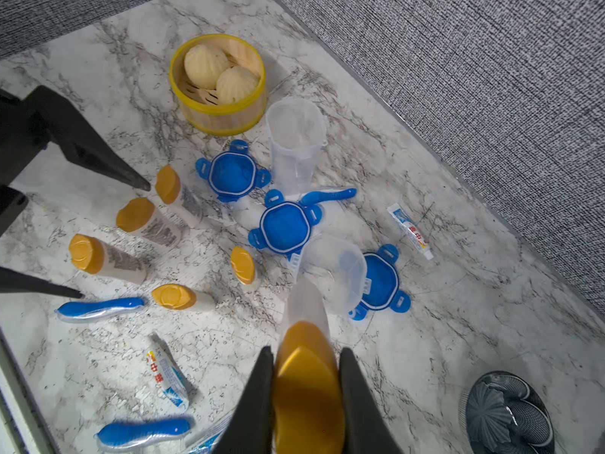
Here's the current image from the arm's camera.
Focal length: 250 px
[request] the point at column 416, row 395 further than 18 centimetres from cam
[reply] Yep
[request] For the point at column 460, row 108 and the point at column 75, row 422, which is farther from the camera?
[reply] The point at column 460, row 108
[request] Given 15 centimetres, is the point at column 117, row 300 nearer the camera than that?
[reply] Nope
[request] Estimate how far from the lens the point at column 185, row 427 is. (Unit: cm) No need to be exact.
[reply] About 33 centimetres
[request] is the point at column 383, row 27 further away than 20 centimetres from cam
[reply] Yep
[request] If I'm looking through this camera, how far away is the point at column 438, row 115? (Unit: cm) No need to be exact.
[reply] About 46 centimetres
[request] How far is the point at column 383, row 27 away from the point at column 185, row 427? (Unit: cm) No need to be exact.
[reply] About 67 centimetres
